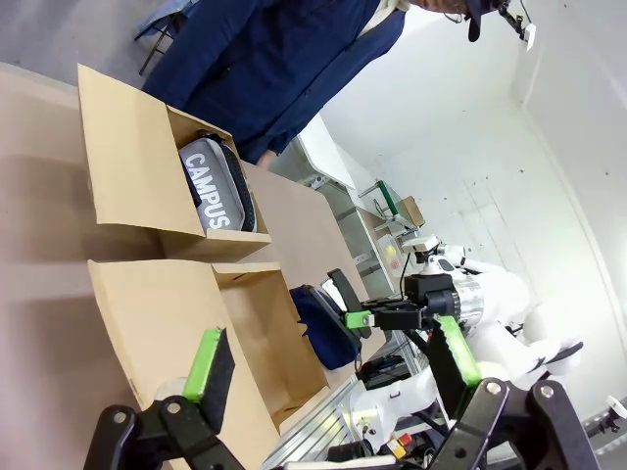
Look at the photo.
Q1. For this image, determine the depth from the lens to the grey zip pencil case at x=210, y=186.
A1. The grey zip pencil case at x=210, y=186 is at a depth of 58.3 centimeters.

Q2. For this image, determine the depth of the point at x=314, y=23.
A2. The point at x=314, y=23 is at a depth of 61.3 centimeters.

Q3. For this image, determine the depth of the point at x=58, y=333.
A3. The point at x=58, y=333 is at a depth of 29.9 centimeters.

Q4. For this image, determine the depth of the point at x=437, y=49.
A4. The point at x=437, y=49 is at a depth of 243.3 centimeters.

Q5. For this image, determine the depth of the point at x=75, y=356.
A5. The point at x=75, y=356 is at a depth of 30.6 centimeters.

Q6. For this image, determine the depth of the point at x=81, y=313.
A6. The point at x=81, y=313 is at a depth of 33.7 centimeters.

